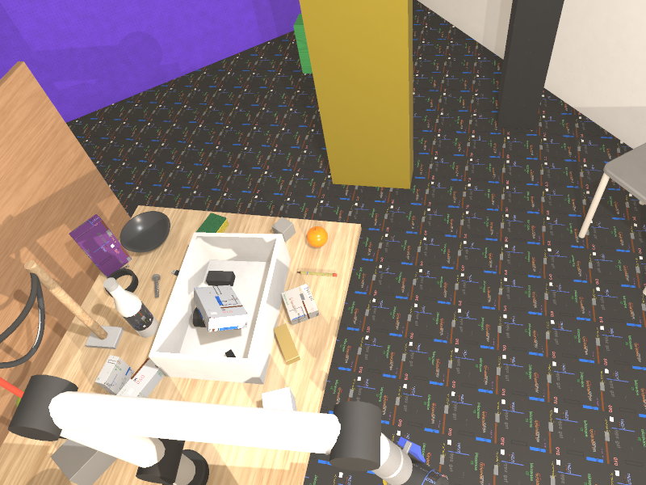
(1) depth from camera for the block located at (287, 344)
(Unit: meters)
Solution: about 1.29 metres
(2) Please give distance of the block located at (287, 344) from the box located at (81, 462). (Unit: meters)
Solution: about 0.52 metres
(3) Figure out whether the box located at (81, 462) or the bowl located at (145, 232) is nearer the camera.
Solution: the box
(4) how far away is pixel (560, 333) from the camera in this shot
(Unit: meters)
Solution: about 2.19 metres
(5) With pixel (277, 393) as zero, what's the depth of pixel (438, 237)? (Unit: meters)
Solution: about 1.42 metres
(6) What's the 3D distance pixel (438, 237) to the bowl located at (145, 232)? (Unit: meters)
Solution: about 1.50 metres
